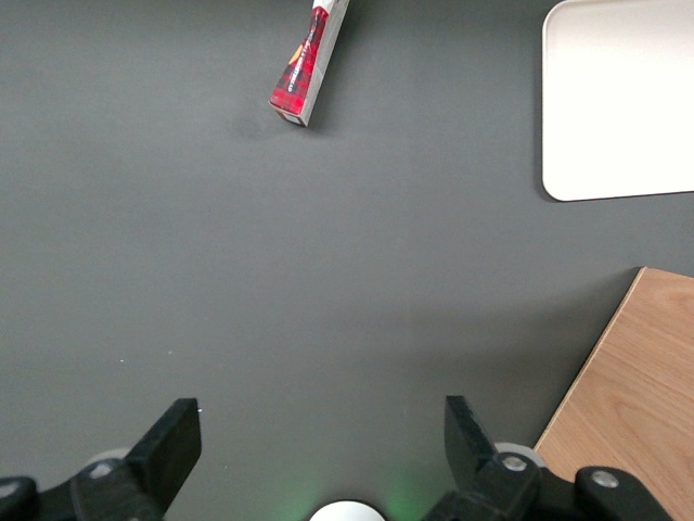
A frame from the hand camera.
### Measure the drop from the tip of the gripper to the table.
roughly 47.2 centimeters

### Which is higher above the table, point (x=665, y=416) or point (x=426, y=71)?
point (x=665, y=416)

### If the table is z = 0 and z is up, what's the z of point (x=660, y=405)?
roughly 17.2 centimeters

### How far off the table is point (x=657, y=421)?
roughly 18.2 centimeters

